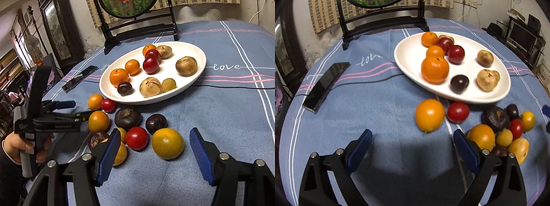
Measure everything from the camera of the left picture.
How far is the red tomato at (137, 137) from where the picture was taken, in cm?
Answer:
17 cm
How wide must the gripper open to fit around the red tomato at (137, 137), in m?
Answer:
0.03 m
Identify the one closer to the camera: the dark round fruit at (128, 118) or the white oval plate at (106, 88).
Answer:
The dark round fruit
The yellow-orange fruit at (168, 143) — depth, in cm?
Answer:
14 cm
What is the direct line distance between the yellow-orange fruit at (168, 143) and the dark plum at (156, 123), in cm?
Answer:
5 cm
